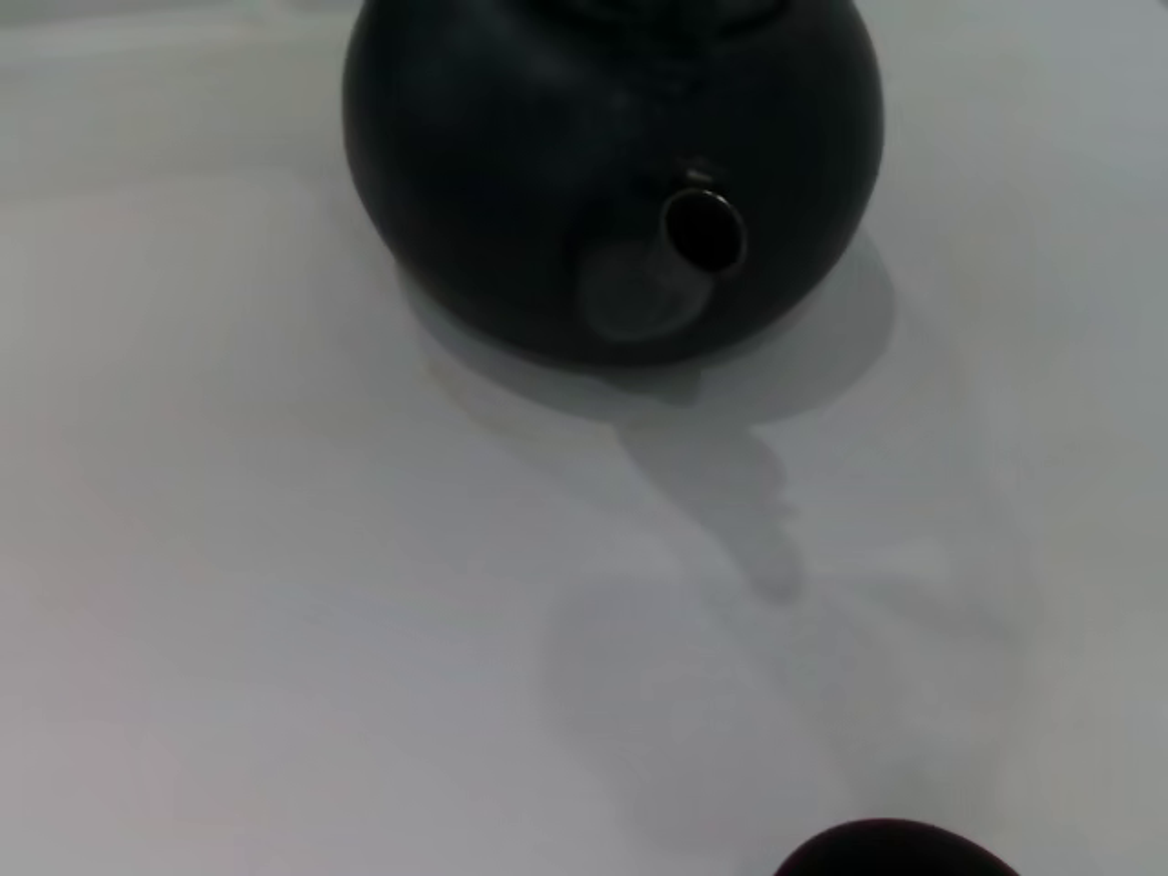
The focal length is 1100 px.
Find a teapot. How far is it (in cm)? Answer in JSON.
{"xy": [530, 165], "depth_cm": 22.6}
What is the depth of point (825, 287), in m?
0.316
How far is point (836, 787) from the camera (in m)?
0.214
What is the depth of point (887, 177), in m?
0.358
